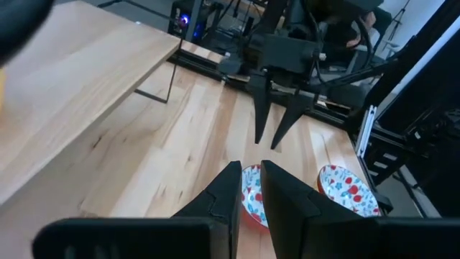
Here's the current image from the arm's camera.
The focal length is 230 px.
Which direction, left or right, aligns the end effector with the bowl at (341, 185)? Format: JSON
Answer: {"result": "right"}
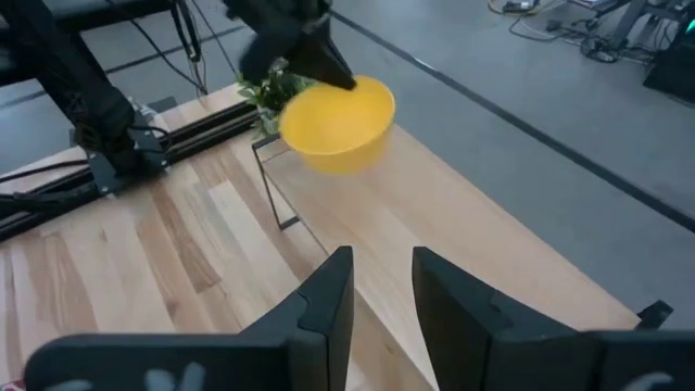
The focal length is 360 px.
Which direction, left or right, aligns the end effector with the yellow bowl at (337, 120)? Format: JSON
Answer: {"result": "left"}
